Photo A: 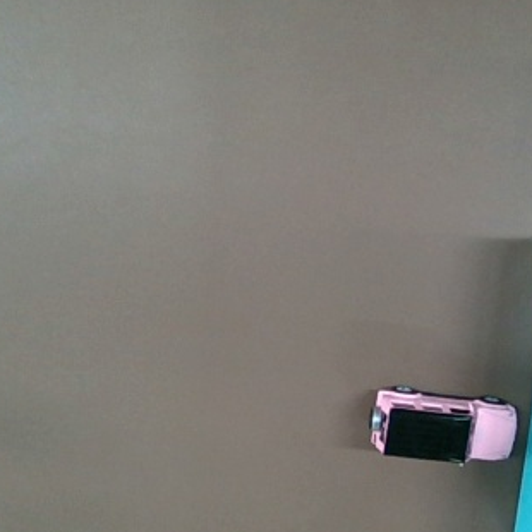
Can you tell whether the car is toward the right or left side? right
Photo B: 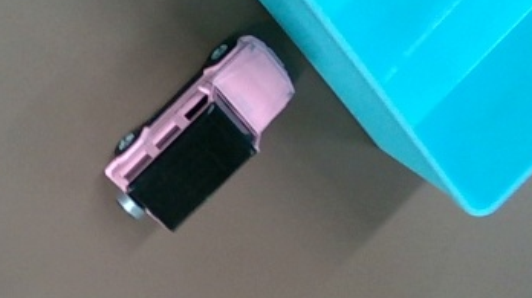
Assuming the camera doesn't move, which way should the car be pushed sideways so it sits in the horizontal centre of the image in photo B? right
